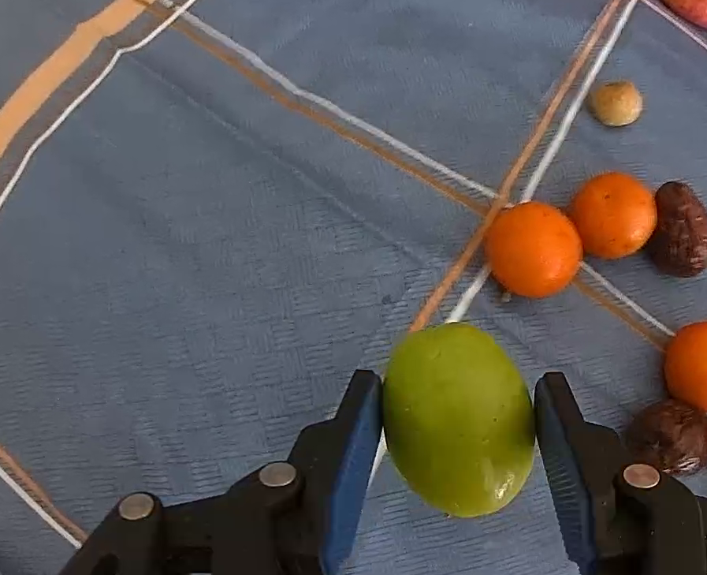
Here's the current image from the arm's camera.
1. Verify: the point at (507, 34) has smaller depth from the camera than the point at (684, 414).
No
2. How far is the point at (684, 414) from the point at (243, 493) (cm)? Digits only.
15.9
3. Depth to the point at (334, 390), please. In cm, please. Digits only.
16.7
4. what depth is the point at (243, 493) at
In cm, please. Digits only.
7.9
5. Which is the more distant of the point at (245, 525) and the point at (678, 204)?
point at (678, 204)
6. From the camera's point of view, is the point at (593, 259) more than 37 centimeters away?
No
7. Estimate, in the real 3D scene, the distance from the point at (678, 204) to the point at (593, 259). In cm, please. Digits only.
4.4
